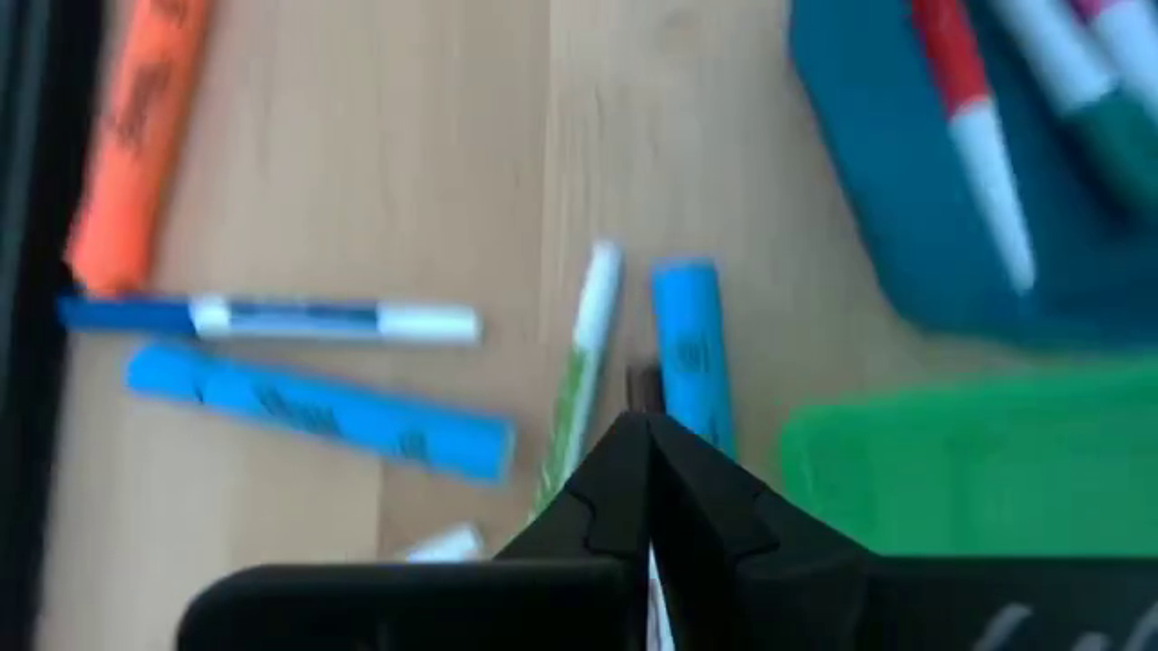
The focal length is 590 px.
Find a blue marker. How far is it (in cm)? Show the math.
Pixel: (447, 440)
Opposite edges: (314, 433), (326, 380)
Size in pixels = √((326 - 314)² + (433 - 380)²) = 54 px
Real size ≈ 1.5 cm
Distance from the camera = focal length × real size / size in pixels = 590 × 1.5 / 54 = 16.4 cm
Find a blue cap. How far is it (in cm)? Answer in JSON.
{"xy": [142, 315], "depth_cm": 17.0}
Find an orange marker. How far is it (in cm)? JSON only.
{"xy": [138, 125], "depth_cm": 17.7}
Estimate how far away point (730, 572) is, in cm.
6.0
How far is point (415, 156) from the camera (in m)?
0.175
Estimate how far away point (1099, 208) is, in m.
0.146
